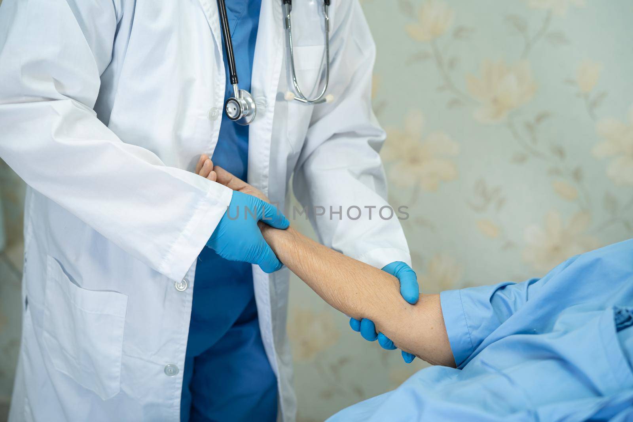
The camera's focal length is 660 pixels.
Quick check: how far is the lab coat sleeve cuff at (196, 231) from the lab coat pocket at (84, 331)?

Roughly 23.9cm.

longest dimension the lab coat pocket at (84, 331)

Roughly 21.6cm.

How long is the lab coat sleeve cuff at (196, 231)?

Roughly 13.6cm.

